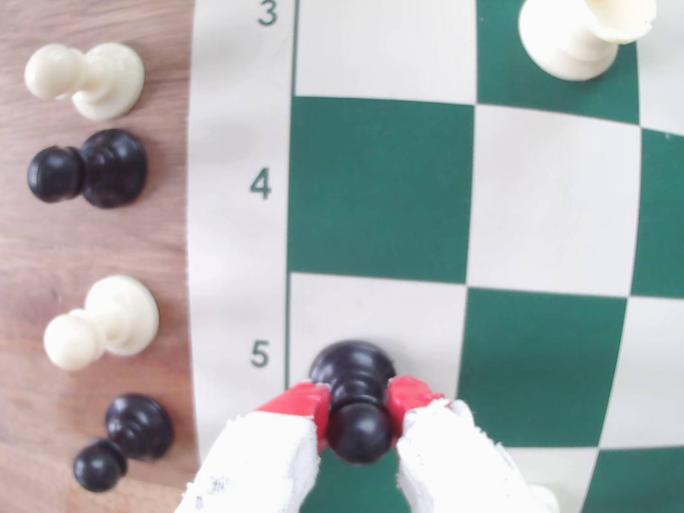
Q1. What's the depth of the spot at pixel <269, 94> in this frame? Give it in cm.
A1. ~11.5 centimetres

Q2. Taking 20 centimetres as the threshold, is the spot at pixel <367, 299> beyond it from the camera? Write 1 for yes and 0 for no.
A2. 0

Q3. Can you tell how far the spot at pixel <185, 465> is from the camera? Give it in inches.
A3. ~5.3 inches

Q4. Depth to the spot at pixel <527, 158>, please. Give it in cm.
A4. ~11.1 centimetres

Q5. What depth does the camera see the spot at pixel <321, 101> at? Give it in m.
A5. ~0.114 metres

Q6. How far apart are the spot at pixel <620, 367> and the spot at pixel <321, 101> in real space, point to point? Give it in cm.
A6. ~8.7 centimetres

